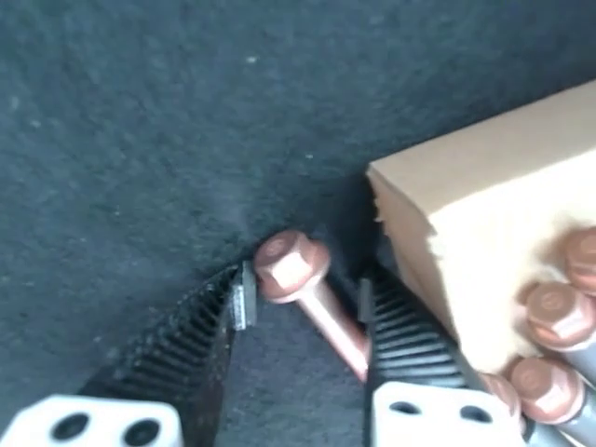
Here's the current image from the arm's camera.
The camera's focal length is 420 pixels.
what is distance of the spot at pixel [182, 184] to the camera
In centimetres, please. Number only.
11.4
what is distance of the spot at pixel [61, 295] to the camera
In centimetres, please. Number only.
12.1
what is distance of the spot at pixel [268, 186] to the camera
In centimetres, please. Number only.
11.8
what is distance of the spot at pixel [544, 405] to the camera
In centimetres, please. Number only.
10.6
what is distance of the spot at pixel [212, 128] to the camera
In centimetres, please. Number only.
10.9
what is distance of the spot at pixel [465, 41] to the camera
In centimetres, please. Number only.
10.9
